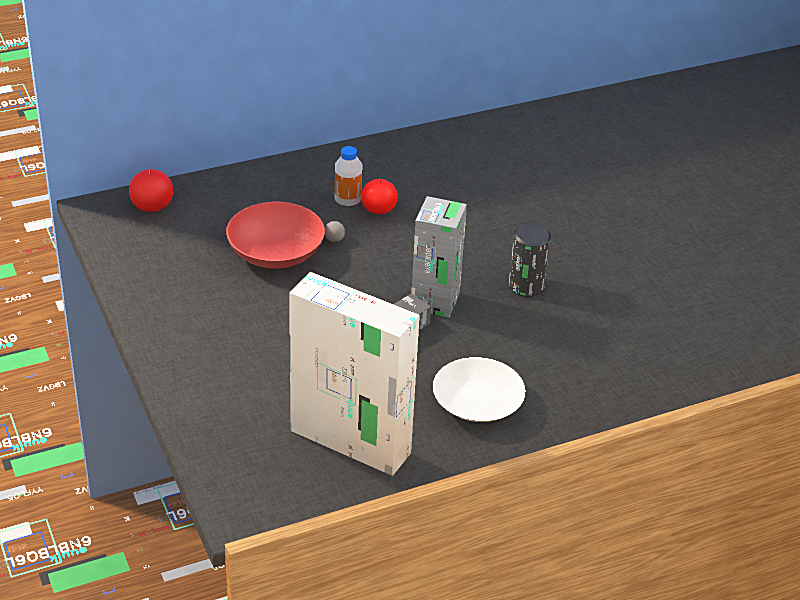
[request] Along the viewing direction, how far away is the can @ (529, 260) in m?
[reply] The can @ (529, 260) lies at roughly 2.69 m from the camera.
[request] Is it the bottle @ (348, 177) or pixel (798, 30) that's closer to the camera?
[reply] The bottle @ (348, 177) and pixel (798, 30) differ in depth, and the closer of them is the bottle @ (348, 177).
[request] Which has the lower depth value, pixel (396, 454) or the ball @ (334, 231)?
[reply] In this photo, of pixel (396, 454) and the ball @ (334, 231), the one closer to the camera is pixel (396, 454).
[request] What distance is the box @ (439, 254) from the camera at in m?
[reply] The box @ (439, 254) appears at a camera distance of 2.61 m.
[request] Let me know the depth of pixel (348, 419). [m]
[reply] Seen from the camera, pixel (348, 419) lies at a depth of 2.37 m.
